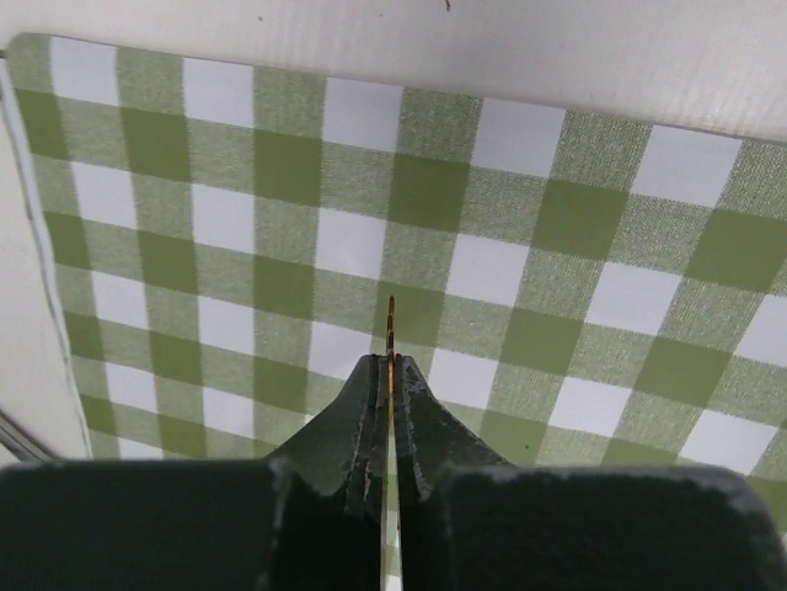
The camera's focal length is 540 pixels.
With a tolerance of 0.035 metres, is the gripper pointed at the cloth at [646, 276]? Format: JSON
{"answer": false}
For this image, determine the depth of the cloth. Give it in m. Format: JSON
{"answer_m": 0.176}
